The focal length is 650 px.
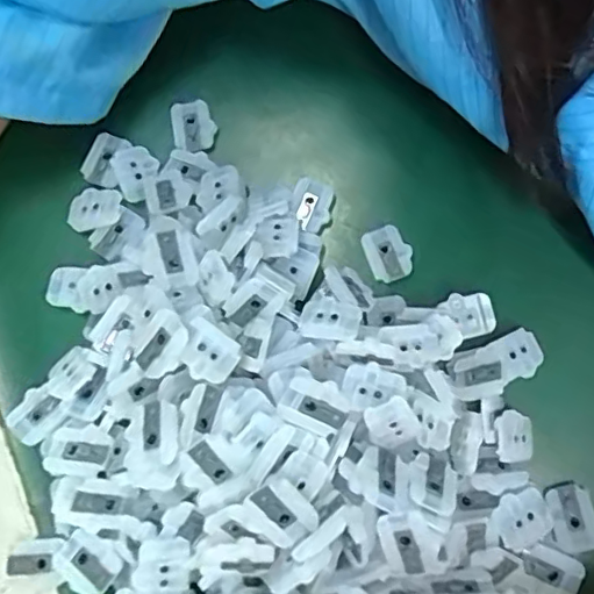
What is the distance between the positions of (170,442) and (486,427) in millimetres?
107

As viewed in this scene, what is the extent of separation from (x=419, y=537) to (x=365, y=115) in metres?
0.170

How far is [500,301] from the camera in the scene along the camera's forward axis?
245mm

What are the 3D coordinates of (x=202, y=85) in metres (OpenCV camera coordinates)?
(-0.039, -0.090, 0.278)

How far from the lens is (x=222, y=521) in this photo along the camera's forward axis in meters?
0.208

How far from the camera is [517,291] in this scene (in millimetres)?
246

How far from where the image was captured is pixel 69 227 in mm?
274

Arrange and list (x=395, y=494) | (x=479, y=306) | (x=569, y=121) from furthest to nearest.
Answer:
1. (x=479, y=306)
2. (x=395, y=494)
3. (x=569, y=121)

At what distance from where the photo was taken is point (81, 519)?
0.781 feet

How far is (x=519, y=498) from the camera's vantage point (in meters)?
0.223

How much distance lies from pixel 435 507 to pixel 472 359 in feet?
0.183

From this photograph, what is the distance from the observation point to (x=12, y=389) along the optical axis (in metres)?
0.267

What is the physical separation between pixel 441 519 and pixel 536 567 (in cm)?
4.4

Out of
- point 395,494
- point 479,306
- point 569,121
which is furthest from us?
point 479,306

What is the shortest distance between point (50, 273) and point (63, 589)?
115mm

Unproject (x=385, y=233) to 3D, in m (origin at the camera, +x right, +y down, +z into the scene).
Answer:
(0.036, -0.026, 0.256)

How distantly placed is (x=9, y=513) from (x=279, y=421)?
117 mm

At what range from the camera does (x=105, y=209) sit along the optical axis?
0.272 meters

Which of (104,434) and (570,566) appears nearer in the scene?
(570,566)

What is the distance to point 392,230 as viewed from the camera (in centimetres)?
25.6

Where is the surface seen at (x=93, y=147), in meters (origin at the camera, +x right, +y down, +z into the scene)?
(-0.083, -0.063, 0.280)

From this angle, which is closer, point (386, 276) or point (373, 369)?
point (373, 369)

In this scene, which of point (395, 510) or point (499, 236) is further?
point (499, 236)
